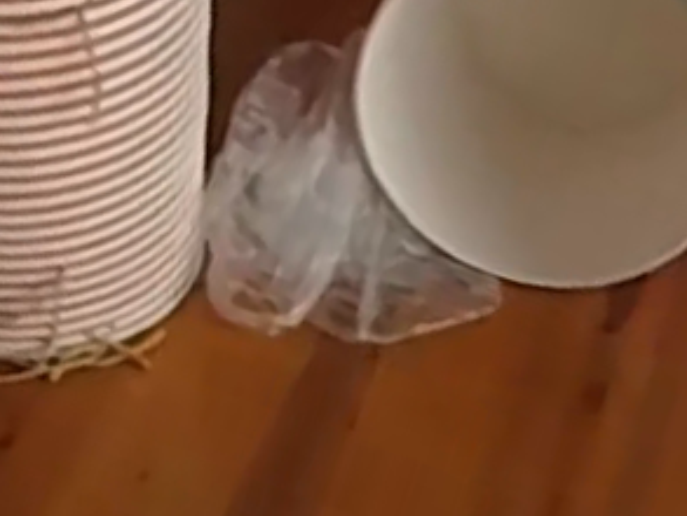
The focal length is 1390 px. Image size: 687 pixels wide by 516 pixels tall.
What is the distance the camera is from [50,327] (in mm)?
568

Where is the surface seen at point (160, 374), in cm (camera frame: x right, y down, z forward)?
(-7.9, 5.0, 59.2)

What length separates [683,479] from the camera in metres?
0.571

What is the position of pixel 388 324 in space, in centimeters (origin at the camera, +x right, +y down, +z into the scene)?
(2.0, 3.0, 61.6)

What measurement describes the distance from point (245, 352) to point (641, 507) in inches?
7.10

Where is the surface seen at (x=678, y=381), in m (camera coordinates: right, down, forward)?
(0.147, 0.054, 0.611)

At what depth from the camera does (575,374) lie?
1.998ft

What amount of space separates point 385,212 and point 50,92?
0.177 meters

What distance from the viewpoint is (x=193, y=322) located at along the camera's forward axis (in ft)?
2.023

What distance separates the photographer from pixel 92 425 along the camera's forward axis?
565 mm

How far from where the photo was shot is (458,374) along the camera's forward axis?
1.986 ft

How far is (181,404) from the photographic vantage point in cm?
58.0

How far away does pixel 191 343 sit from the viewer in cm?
60.6

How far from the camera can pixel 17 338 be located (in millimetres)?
565

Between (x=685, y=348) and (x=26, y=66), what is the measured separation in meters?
0.311
